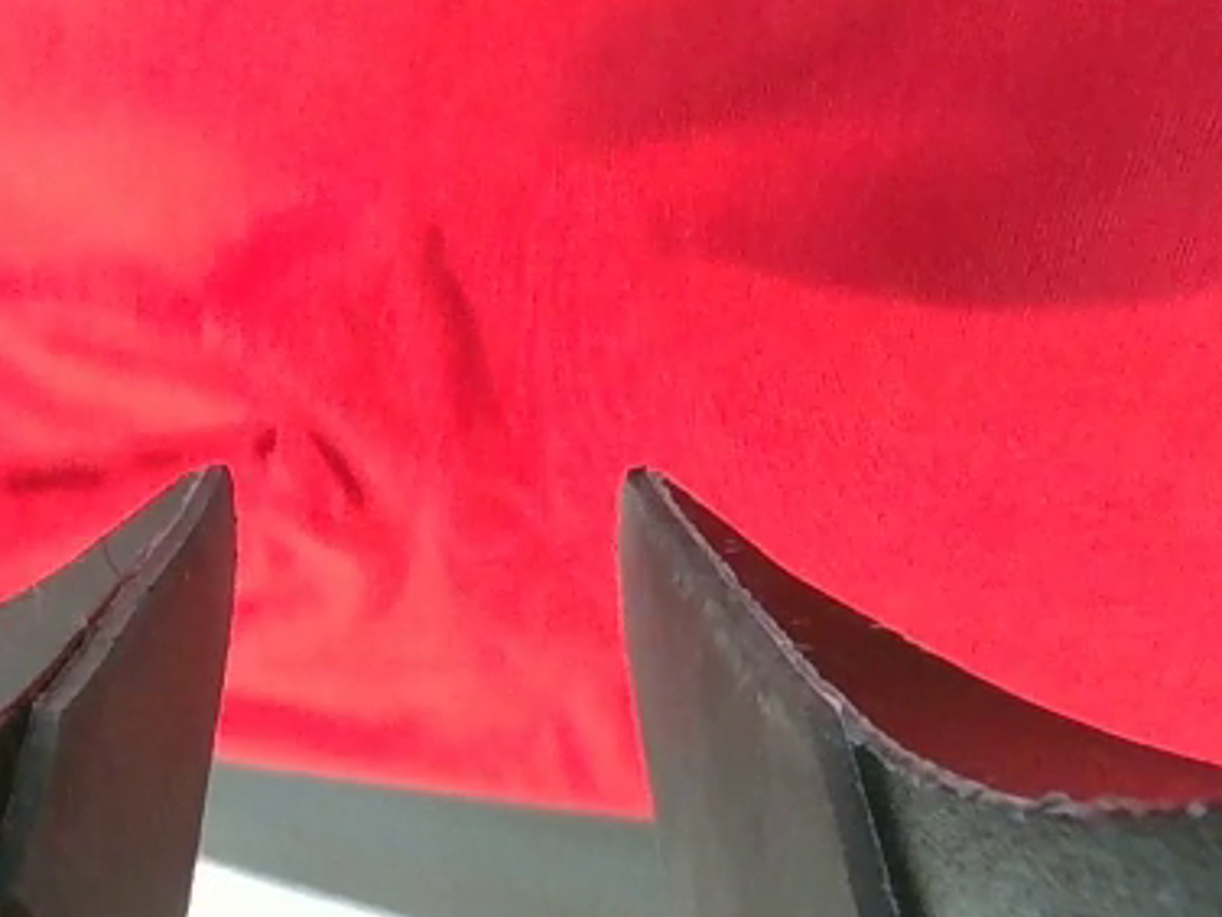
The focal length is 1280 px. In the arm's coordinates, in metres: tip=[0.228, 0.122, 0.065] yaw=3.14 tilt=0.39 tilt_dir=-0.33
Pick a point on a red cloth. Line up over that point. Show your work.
Red cloth: pixel (443, 37)
Going straight down, the gripper lands at: (563, 233)
Error right in the picture: about -0.018 m
Error up in the picture: about 0.029 m
Picture right, in the arm's axes = (cos(yaw), sin(yaw)) = (cos(3.14), sin(3.14)) = (-1.000, 0.002)
Picture up, in the arm's axes = (-sin(yaw), cos(yaw)) = (-0.002, -1.000)
Move = error right * picture right + error up * picture up = -0.018 * (-1.000, 0.002) + 0.029 * (-0.002, -1.000) = (0.018, -0.029) m
Goal = tip + move = (0.228, 0.122) + (0.018, -0.029) = (0.246, 0.093) m
Distance to move = sqrt(0.018^2 + (-0.029)^2) = 0.034 m
Lined up before moving (within 0.02 m)? 0.034 >= 0.02, so no
